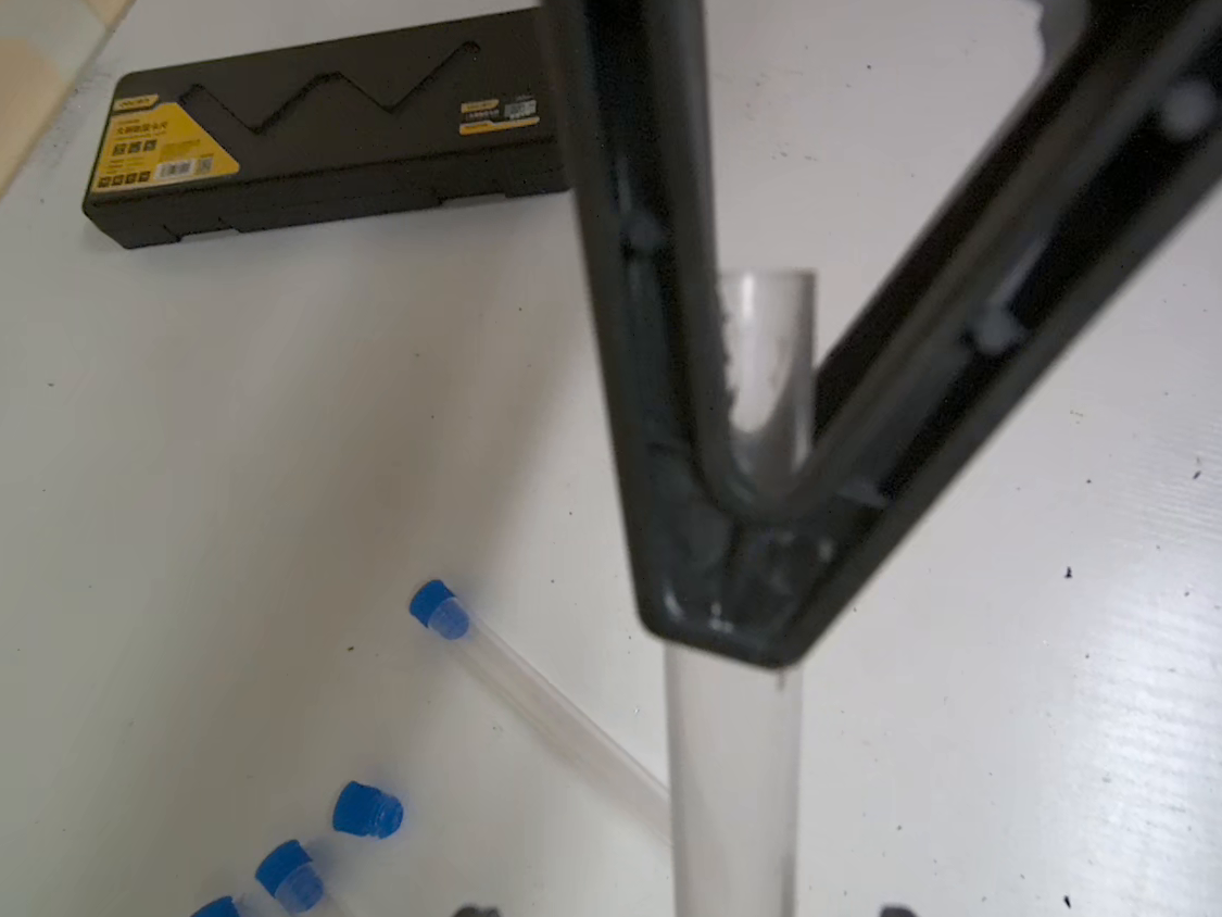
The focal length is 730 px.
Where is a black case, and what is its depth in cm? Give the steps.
Location: (394, 121)
Opposite edges: (303, 45), (328, 220)
Apparent span = sqrt((328 - 303)**2 + (220 - 45)**2) = 177 px
True span ~ 8.9 cm
Distance from the camera = focal length * true span / apparent span = 730 * 8.9 / 177 = 36.7 cm
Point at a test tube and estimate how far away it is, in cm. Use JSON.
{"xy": [604, 764], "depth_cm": 26.3}
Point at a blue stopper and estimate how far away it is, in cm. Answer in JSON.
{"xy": [365, 814], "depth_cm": 25.7}
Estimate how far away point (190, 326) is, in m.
0.355
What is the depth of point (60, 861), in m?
0.278
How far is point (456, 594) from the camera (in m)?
0.292
